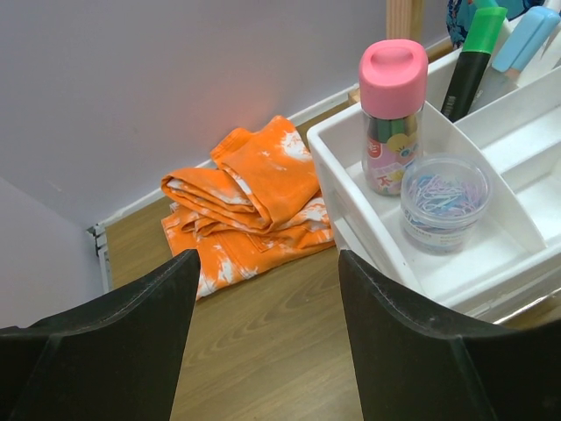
If a laser dot intended for the pink-lidded tube at (394,65) fell on the green-black highlighter at (482,37), would the dot be off to the left or right of where it should be?
right
If the box drawn around the green-black highlighter at (482,37) is expanded until it covers the pink-lidded tube at (394,65) too, which vertical edge of the box stays where it was, the right or left one?
right
